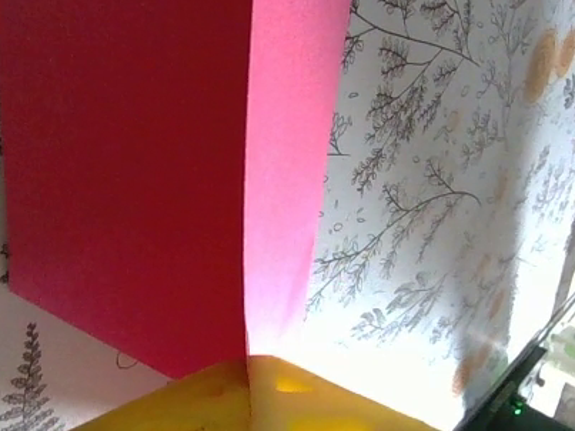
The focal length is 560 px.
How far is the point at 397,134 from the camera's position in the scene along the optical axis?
7.88 inches

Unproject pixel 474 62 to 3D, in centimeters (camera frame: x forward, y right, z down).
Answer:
(23.0, 7.6, -6.3)

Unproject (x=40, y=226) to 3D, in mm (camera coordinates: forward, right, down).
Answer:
(96, -44, 2)

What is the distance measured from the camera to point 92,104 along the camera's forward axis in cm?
8.5

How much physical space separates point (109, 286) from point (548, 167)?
34.2 centimetres

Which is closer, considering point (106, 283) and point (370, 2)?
point (106, 283)

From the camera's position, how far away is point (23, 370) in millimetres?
111

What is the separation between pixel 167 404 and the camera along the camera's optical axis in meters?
0.075

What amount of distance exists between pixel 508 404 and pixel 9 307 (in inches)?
18.11

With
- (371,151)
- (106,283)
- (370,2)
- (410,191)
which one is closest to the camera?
(106,283)

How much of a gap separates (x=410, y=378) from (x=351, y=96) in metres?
0.183

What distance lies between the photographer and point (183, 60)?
8.0 cm

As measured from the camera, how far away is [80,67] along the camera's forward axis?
83mm

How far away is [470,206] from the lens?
0.282 meters

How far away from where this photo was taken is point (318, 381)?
83 millimetres

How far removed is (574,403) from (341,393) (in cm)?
79.1

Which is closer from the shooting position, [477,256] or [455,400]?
[477,256]

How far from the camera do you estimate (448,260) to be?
0.933 ft

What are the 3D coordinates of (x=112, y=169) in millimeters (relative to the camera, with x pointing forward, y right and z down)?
(88, -29, -8)

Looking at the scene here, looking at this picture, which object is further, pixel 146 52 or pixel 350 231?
pixel 350 231

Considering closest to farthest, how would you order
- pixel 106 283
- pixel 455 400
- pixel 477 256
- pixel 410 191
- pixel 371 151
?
1. pixel 106 283
2. pixel 371 151
3. pixel 410 191
4. pixel 477 256
5. pixel 455 400

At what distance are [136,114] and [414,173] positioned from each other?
0.509 feet

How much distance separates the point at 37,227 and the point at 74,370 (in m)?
0.042
